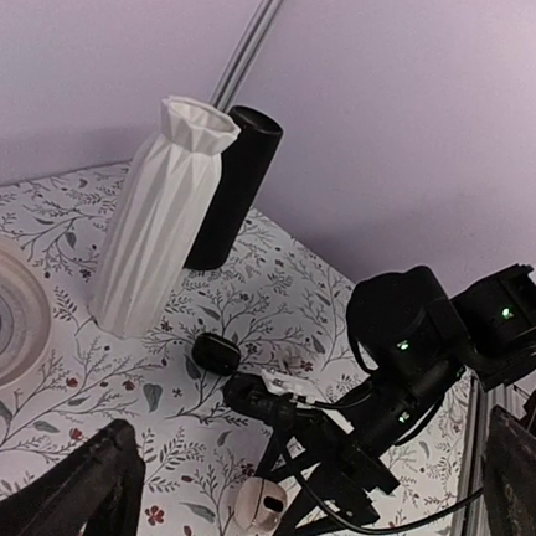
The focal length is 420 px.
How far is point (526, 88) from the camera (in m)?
0.605
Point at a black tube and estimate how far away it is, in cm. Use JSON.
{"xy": [247, 158], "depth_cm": 48.2}
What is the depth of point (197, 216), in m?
0.353
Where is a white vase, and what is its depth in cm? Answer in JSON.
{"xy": [175, 168], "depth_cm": 31.6}
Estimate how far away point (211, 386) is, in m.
0.414
